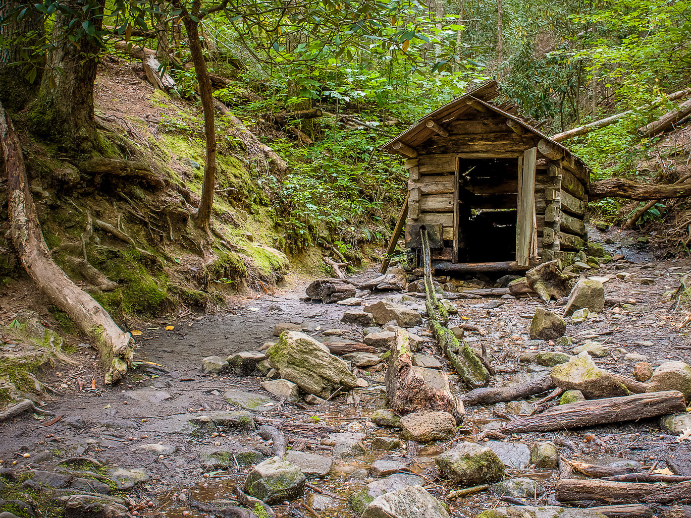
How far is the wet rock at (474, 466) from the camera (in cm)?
284.0
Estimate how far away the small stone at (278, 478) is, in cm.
268.0
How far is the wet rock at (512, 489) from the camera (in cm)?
274.0
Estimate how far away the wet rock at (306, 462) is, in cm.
300.0
